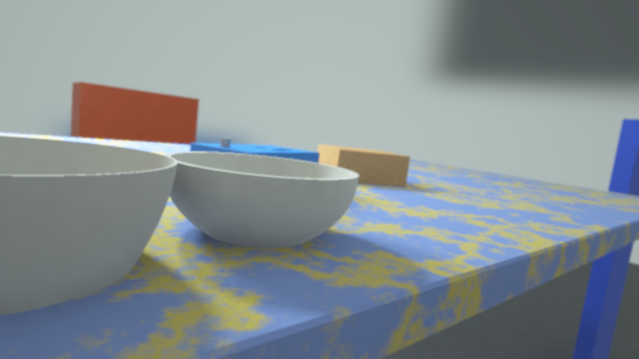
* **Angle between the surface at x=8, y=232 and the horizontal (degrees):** 75
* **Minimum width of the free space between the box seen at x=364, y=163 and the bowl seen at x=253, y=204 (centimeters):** 24
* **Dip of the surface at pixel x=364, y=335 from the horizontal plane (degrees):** 90
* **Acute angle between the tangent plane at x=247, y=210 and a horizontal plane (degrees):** 68
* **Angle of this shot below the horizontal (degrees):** 7
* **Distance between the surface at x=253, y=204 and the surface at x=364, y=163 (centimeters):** 38
